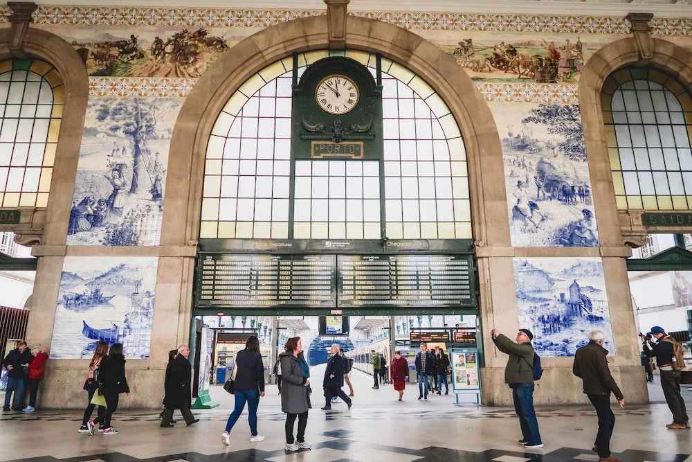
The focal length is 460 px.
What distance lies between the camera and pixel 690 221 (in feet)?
42.4

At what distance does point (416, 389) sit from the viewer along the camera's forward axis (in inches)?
723

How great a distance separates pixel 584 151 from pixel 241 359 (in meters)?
11.4

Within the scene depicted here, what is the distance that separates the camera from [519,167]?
13.1 m

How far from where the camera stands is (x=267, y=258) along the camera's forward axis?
40.2ft

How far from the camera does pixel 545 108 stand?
44.4ft

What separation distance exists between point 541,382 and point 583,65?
9344 millimetres

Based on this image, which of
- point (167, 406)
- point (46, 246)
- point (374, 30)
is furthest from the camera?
point (374, 30)

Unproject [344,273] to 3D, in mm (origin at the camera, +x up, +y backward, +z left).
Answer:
(-1122, -12281, 46)

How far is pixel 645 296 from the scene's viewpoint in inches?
988

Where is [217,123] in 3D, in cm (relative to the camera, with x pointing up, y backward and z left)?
(316, -1362, 378)

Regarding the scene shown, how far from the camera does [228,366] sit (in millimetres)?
22438

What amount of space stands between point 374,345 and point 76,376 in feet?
75.5

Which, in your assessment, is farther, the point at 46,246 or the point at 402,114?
the point at 402,114

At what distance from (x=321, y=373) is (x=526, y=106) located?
28032mm

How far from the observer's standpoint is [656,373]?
23297mm

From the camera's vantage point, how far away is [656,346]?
26.0 ft

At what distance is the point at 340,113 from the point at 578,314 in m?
8.57

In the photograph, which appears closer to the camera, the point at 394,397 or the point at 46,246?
the point at 46,246

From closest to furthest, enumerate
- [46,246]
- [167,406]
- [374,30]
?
[167,406] < [46,246] < [374,30]

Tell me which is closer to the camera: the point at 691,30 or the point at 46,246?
the point at 46,246

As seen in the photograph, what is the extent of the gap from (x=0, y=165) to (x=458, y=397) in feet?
46.4

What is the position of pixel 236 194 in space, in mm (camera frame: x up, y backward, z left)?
(1037, -13062, 3100)
